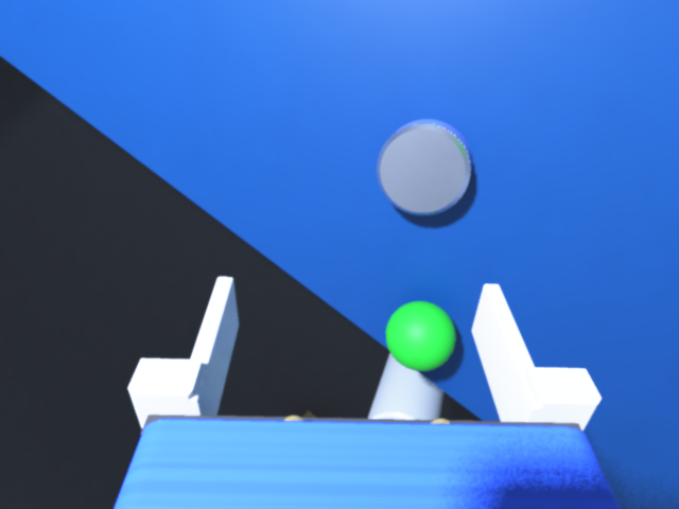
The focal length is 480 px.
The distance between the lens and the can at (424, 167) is 427 mm.
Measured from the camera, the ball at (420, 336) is 463 mm away.
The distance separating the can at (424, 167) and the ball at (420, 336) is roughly 163 mm.
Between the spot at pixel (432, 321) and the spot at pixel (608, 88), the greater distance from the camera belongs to the spot at pixel (432, 321).
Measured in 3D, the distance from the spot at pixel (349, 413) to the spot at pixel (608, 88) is 1610 mm.
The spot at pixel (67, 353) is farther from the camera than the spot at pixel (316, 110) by 1696 mm.
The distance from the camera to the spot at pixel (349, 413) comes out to 1809 mm.
